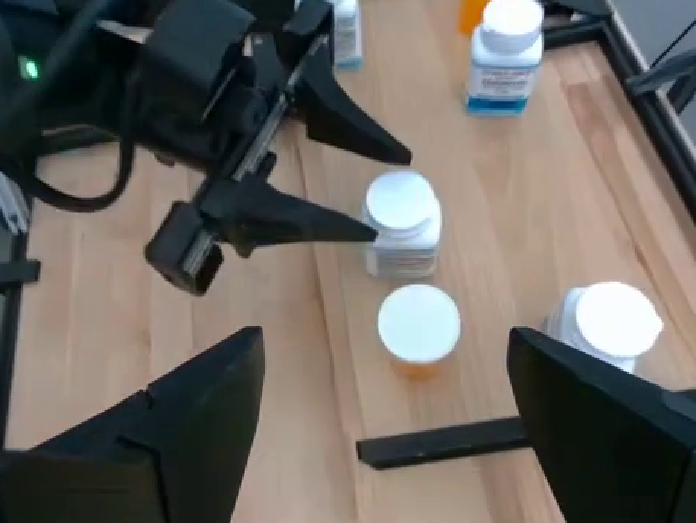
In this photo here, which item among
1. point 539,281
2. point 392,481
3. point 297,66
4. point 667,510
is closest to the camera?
point 667,510

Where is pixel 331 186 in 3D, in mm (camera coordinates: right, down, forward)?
(-13, -59, 392)

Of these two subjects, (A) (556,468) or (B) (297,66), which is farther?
(B) (297,66)

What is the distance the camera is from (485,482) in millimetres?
427

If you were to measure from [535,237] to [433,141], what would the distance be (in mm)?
112

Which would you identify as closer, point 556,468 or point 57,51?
point 556,468

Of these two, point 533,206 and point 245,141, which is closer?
point 245,141

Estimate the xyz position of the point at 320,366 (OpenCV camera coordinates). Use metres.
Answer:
(-0.027, 0.102, 0.483)

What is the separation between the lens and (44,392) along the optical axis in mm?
500

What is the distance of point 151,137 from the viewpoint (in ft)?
0.90

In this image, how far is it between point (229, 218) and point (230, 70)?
0.07 meters

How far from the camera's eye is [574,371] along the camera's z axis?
0.268 feet

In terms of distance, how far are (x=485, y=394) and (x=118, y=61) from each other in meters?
0.29

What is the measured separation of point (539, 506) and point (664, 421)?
0.41 meters

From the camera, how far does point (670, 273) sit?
48.5 cm

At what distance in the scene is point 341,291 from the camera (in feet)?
1.16

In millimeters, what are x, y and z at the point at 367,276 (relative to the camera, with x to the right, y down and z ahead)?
(14, 11, 356)

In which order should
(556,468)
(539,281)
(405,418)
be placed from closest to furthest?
(556,468) < (405,418) < (539,281)

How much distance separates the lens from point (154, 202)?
1.912 feet

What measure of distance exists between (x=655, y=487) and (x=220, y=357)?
0.223 feet

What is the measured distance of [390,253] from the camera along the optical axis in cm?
31.3

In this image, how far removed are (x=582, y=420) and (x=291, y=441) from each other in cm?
41.3

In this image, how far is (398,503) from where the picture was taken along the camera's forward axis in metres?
0.43
